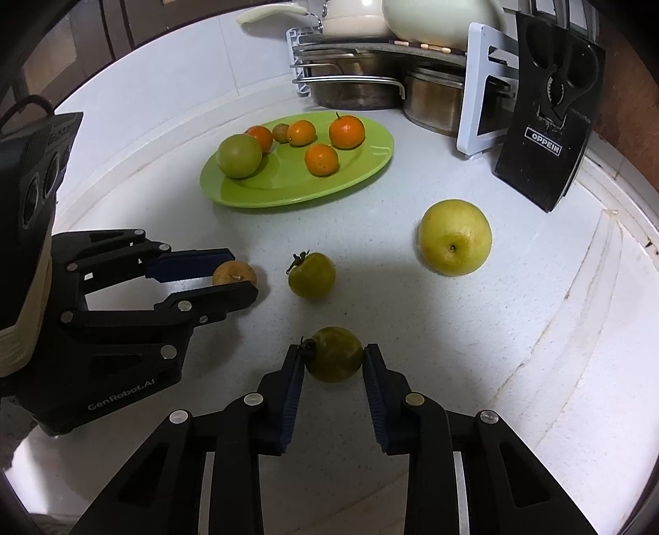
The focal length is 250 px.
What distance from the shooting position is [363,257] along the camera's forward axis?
0.178m

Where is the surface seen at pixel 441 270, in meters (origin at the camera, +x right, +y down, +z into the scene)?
(0.069, -0.007, 0.152)

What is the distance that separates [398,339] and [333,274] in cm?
5.4

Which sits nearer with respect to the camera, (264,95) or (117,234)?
(117,234)

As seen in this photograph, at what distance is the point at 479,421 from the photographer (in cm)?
6.1

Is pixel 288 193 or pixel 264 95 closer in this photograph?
pixel 288 193

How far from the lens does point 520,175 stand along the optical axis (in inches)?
7.76

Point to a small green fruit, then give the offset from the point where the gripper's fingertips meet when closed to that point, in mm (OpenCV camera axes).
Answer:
(336, 359), offset (0, -2, -19)

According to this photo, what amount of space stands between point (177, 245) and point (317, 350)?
18.6 centimetres

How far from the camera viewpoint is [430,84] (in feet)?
0.780

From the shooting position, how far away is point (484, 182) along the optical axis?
0.222 metres

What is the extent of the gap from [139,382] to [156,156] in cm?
49.9

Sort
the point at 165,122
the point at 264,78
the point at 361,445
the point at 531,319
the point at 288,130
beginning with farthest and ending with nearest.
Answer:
1. the point at 264,78
2. the point at 165,122
3. the point at 288,130
4. the point at 531,319
5. the point at 361,445

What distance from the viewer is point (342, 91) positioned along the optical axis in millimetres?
330

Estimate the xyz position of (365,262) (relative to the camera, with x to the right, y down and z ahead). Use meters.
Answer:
(0.023, -0.014, 0.176)

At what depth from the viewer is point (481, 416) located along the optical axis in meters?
0.063

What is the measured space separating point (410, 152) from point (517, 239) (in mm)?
158

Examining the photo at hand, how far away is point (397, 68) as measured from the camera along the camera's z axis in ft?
0.947
